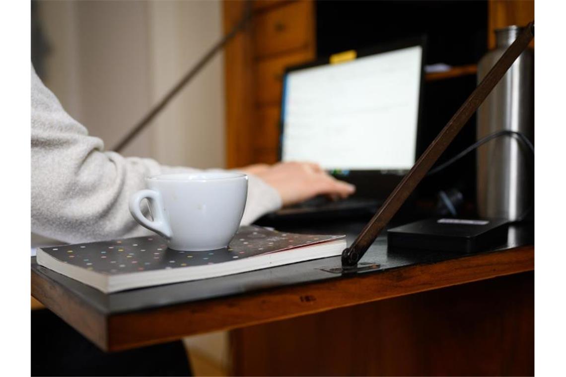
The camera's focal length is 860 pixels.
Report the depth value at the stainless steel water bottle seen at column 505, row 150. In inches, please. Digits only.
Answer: 37.7
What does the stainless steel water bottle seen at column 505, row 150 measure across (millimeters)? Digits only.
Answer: 61
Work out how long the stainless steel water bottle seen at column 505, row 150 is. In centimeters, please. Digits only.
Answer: 21.4
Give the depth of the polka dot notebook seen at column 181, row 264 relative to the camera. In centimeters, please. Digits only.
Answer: 67.1
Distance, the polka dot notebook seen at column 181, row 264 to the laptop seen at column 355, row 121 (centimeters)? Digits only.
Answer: 68.0
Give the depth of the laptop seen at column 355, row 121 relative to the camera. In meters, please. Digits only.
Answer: 1.304
